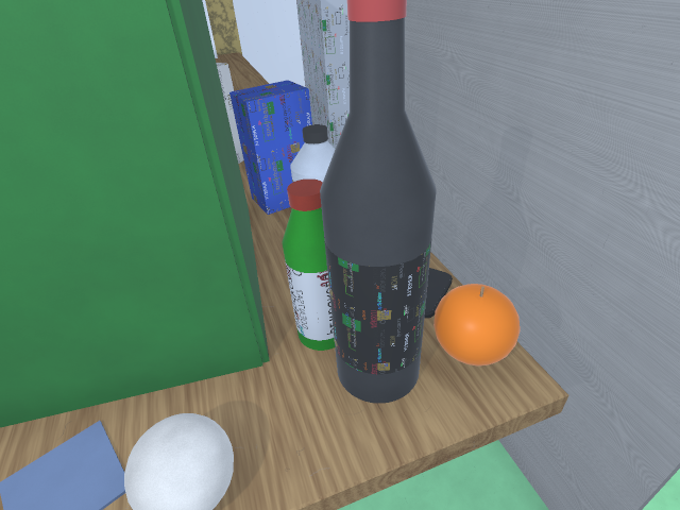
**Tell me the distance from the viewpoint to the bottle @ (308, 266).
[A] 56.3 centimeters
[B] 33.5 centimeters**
B

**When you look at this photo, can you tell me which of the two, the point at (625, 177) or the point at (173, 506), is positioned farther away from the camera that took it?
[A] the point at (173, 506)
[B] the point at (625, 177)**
B

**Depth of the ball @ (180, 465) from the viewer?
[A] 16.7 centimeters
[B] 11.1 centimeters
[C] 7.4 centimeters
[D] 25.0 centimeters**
D

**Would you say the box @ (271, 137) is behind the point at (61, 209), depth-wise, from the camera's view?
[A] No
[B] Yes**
B

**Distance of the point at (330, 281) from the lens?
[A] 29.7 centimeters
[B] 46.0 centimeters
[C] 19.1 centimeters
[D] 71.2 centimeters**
A

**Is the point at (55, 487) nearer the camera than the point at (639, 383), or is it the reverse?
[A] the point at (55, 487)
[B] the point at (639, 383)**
A

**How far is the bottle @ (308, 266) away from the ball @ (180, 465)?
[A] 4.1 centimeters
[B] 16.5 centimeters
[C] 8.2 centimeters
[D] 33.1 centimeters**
B

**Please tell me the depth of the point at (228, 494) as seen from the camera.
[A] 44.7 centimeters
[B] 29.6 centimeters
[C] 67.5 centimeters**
B

